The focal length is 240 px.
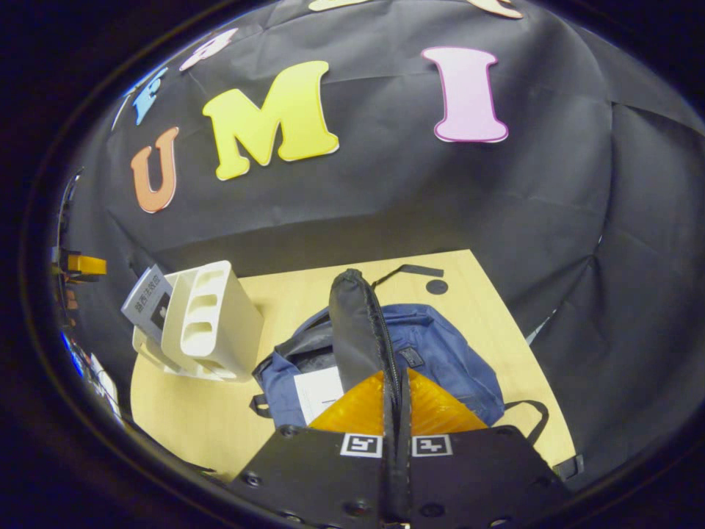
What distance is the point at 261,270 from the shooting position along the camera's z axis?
0.773 m

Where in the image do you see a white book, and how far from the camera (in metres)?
(318, 390), 0.357 metres

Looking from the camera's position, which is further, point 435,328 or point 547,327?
point 547,327

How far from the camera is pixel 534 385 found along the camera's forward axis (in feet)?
0.963

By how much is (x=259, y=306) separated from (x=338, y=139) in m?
0.538

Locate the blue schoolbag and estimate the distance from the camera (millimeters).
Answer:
(443, 353), 361 millimeters

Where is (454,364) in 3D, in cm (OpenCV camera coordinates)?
(16.0, 18.0, 33.4)

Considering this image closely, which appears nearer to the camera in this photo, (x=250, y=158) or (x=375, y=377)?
(x=375, y=377)

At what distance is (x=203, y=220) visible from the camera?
2.182 ft

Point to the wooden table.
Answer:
(186, 415)

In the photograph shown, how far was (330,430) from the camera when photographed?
6.8 centimetres

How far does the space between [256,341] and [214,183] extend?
510mm

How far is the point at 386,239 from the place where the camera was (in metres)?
0.658

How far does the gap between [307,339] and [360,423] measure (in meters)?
0.384

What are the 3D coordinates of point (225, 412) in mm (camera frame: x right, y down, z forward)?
(-299, 344, 375)

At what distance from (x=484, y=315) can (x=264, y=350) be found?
1.703 ft

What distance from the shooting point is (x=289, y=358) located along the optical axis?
0.431m

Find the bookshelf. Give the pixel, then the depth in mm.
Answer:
(212, 327), 382 mm

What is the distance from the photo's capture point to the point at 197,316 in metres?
0.428

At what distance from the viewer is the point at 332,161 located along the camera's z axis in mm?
528

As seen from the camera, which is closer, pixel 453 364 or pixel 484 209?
pixel 453 364
